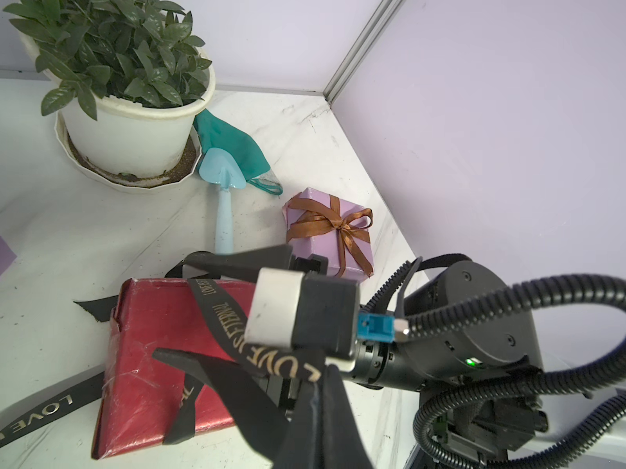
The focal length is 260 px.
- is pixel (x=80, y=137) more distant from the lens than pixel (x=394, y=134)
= no
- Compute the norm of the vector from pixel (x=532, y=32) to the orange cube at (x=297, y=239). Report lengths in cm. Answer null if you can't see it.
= null
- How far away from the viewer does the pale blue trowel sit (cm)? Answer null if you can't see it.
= 40.7
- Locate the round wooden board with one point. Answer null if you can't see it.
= null
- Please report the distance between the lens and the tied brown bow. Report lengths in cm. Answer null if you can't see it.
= 42.7
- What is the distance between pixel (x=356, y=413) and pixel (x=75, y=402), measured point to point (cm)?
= 34.9
